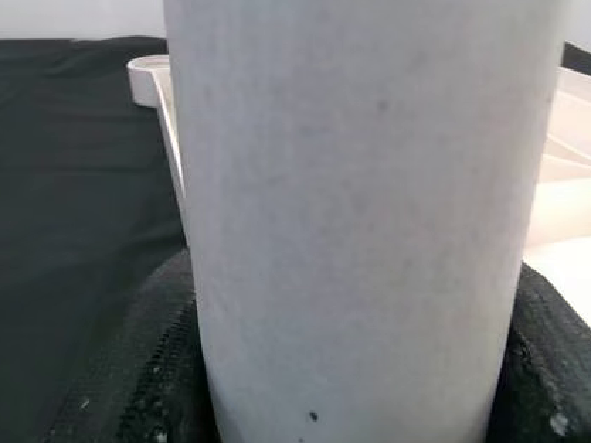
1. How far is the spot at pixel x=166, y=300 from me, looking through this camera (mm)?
That's 72mm.
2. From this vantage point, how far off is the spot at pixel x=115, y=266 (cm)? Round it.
29cm from the camera.
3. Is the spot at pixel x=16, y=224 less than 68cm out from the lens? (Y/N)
Y.
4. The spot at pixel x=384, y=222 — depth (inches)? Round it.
Approximately 2in.
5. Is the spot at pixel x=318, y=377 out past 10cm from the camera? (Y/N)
N.
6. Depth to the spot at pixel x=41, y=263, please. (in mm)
That's 282mm.
